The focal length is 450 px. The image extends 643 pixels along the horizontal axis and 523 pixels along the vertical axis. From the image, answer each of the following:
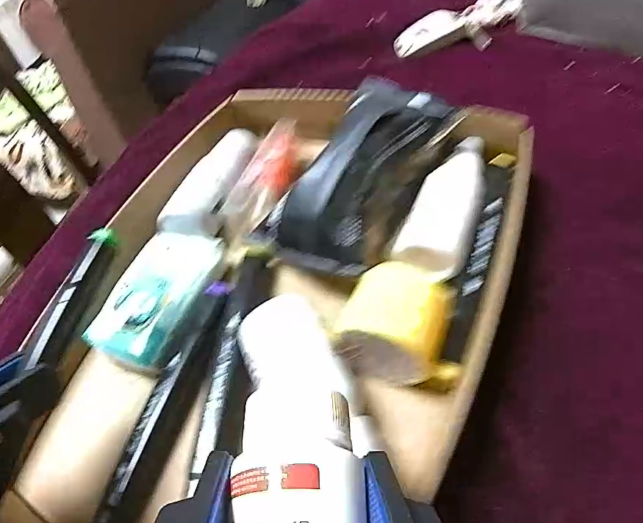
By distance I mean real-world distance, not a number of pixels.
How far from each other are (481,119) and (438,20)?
0.214 meters

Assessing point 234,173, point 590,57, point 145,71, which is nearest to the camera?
point 234,173

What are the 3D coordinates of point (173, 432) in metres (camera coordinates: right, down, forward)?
(-0.066, 0.074, 0.182)

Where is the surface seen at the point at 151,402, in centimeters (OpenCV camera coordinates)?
(-7.5, 6.0, 18.1)

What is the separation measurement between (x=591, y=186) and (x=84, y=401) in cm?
31.9

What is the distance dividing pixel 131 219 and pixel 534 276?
22.5 centimetres

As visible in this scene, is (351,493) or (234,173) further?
(234,173)

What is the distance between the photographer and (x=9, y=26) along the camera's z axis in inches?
87.89

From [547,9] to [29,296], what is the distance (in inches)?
20.07

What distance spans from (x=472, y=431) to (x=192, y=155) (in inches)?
9.26

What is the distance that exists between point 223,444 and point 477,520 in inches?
4.14

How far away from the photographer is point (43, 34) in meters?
0.974

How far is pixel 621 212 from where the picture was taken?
22.5cm

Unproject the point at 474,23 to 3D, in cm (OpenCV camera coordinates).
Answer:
(14.8, -23.8, 38.1)

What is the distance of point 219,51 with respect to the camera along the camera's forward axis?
45.24 inches

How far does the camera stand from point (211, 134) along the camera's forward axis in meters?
0.299

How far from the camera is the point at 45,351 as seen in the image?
0.150 meters

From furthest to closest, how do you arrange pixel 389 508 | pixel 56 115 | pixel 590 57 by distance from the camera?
pixel 56 115
pixel 590 57
pixel 389 508

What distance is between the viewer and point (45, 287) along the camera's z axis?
26.9 cm

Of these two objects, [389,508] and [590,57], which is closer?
[389,508]

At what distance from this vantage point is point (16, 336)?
24.6cm

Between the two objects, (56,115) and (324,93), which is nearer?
(324,93)

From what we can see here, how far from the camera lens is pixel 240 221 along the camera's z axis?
248 mm
